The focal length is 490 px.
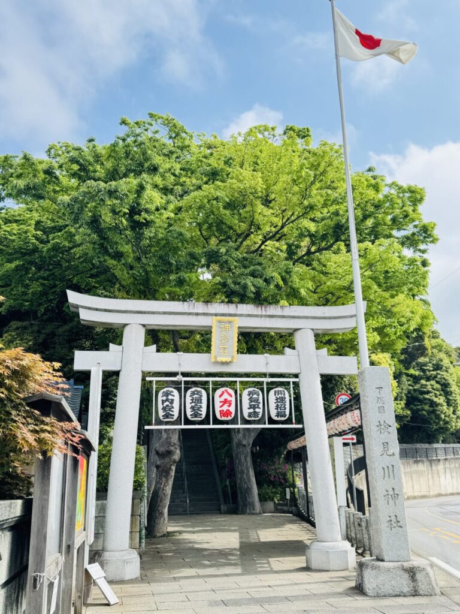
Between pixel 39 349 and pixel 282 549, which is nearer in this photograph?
pixel 282 549

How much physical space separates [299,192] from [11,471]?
12.6 m

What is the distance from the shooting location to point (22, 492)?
5.48 metres

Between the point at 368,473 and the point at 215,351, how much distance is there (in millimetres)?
4219

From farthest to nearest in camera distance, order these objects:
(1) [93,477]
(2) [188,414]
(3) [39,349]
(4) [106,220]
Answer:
(3) [39,349]
(4) [106,220]
(2) [188,414]
(1) [93,477]

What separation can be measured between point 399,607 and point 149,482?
10.1m

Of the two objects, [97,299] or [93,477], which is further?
[97,299]

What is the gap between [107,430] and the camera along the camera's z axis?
62.6ft

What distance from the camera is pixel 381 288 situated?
17281 mm

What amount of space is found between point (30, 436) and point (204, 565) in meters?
8.49

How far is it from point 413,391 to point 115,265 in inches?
1190

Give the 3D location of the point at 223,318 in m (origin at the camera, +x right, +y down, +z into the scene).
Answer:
(-0.15, 0.26, 11.68)

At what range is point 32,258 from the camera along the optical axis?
17.6m

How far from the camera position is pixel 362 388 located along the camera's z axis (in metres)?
9.38

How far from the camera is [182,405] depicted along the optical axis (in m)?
11.1

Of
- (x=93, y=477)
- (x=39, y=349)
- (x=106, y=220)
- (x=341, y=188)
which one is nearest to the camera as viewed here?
(x=93, y=477)

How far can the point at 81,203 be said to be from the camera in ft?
44.3

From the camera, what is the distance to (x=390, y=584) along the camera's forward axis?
8047 millimetres

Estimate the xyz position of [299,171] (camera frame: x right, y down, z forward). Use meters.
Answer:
(2.18, -4.24, 15.38)

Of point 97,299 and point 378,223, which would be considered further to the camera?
point 378,223

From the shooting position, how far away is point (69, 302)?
1123 centimetres

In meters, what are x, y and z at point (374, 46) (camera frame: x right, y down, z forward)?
(3.34, -6.01, 11.38)

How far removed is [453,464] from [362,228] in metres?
25.8
